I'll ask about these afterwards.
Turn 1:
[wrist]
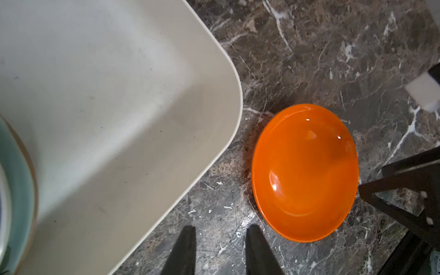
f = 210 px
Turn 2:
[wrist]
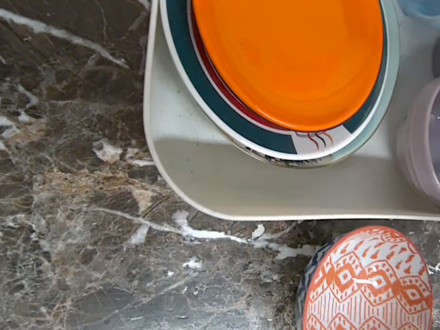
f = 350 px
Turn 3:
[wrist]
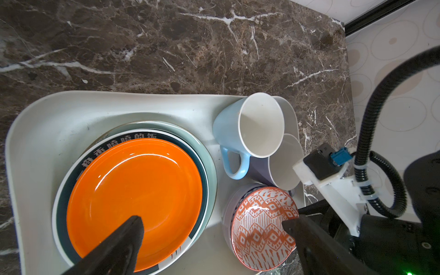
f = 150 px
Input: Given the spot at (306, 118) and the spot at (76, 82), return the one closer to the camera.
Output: the spot at (76, 82)
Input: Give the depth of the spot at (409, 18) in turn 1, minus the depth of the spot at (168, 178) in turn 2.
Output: 5.8 inches
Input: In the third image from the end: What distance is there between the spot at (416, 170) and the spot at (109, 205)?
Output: roughly 10.9 inches
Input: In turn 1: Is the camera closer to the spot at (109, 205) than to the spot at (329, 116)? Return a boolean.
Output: true
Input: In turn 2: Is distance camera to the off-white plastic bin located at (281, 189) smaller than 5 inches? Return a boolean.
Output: false
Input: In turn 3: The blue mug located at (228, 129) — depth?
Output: roughly 8.6 inches
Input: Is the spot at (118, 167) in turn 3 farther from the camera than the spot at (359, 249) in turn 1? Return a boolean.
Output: false
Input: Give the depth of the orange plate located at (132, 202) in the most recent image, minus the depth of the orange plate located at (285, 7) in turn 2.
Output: -2.1 inches
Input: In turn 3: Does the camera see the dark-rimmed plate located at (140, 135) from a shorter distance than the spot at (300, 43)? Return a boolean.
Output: true
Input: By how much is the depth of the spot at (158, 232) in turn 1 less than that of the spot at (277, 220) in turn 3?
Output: 1.6 inches
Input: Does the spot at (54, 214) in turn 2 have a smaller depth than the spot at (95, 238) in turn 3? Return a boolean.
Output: false
